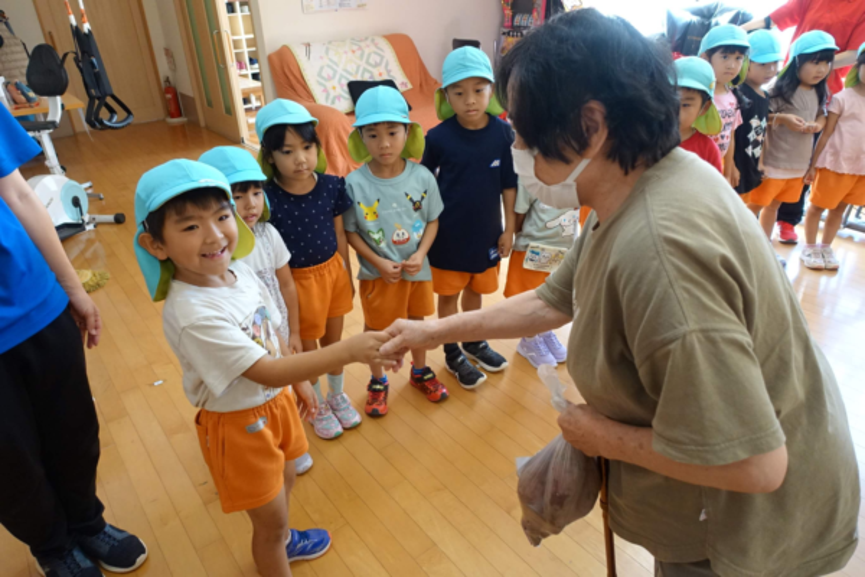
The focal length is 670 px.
viewer distance to the blue cap at (163, 194):
1.15 meters
the young boy at (470, 199) camera range:
2.00 meters
the white face mask distance to camera:
1.03 meters
